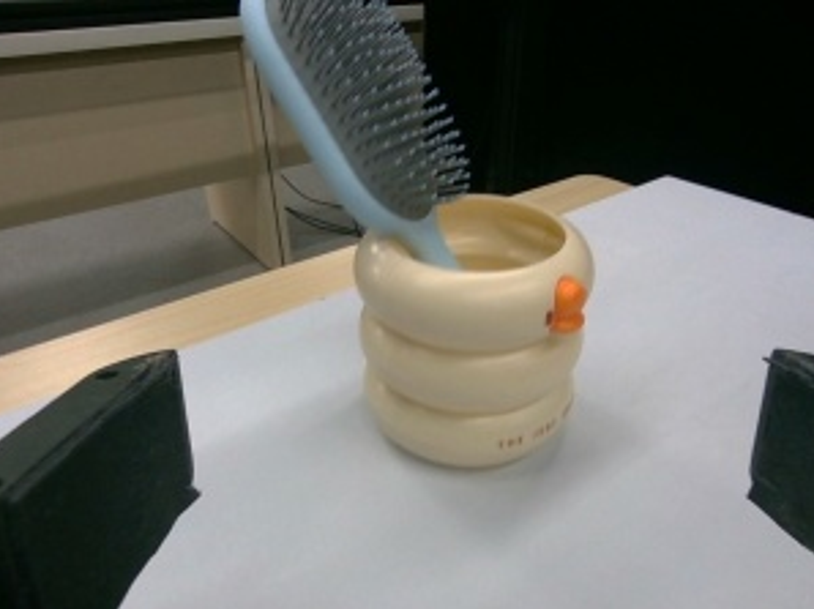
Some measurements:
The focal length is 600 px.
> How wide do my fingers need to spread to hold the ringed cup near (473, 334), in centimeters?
About 9.3 centimeters
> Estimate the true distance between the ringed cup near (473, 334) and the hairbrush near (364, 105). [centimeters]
About 9.5 centimeters
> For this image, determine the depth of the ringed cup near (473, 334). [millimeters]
About 227 millimeters
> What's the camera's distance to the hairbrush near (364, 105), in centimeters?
About 21.8 centimeters
